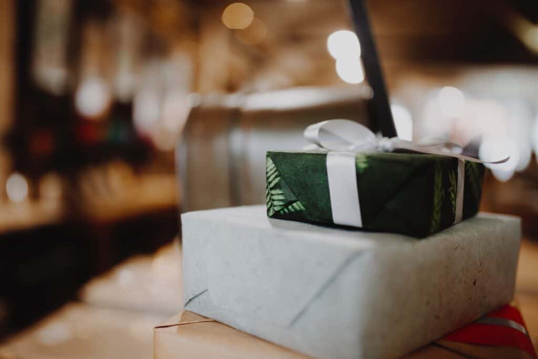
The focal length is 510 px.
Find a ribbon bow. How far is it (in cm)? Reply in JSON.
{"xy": [368, 142], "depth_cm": 41.1}
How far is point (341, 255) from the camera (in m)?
0.333
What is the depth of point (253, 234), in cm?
37.7
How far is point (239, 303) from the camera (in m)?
0.393
